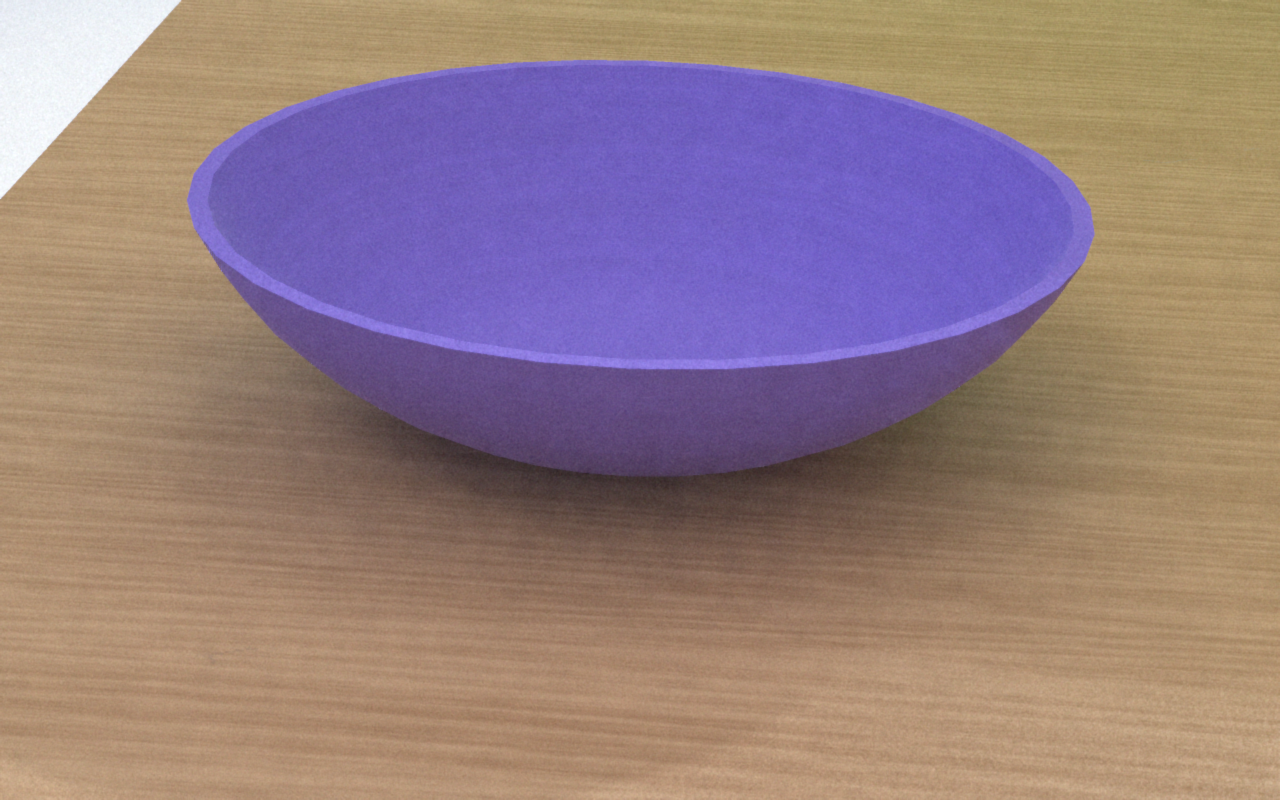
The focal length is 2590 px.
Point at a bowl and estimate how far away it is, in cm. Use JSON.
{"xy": [639, 256], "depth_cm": 44.2}
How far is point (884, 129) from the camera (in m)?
0.439
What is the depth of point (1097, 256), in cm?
46.8
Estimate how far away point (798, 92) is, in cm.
44.8
